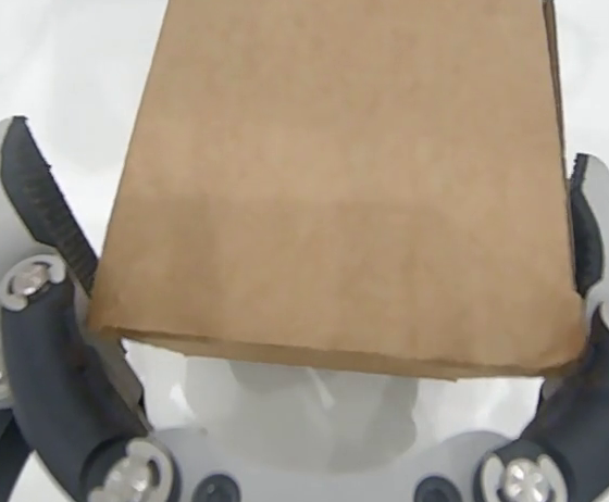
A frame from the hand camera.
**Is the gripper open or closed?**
The gripper is open, with its fingers spread wide apart.

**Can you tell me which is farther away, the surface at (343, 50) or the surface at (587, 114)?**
the surface at (587, 114)

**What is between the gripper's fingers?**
a brown cardboard box

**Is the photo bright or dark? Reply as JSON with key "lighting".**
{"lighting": "bright"}

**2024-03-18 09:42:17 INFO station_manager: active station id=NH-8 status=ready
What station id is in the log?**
The station id in the log is NH-8.

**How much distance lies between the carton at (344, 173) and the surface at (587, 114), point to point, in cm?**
approximately 14.1 cm

